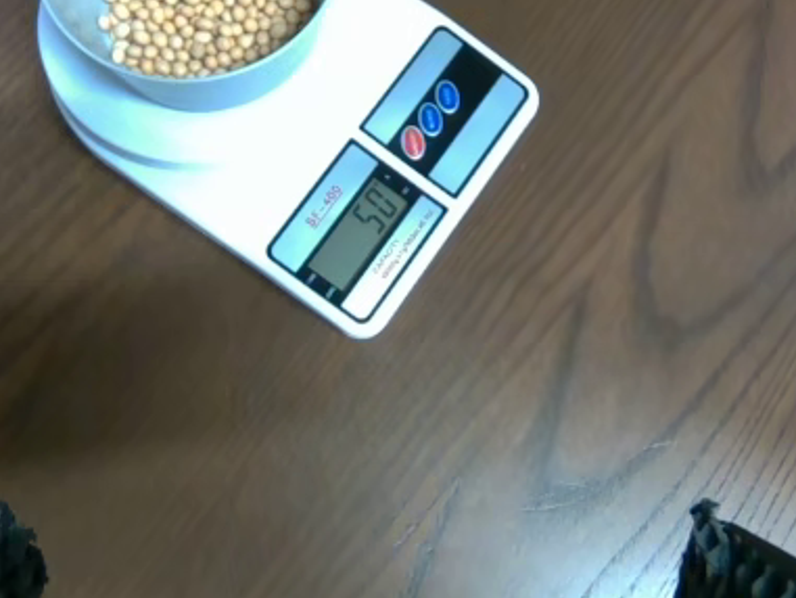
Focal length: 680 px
Identify whether the scale at (329, 174) is left or right of the gripper in the image.

Left

State the distance between the gripper fingertips and the display at (375, 212). A rough figure will do.

23cm

depth from camera for the scale at (329, 174)
A rough figure will do.

31cm

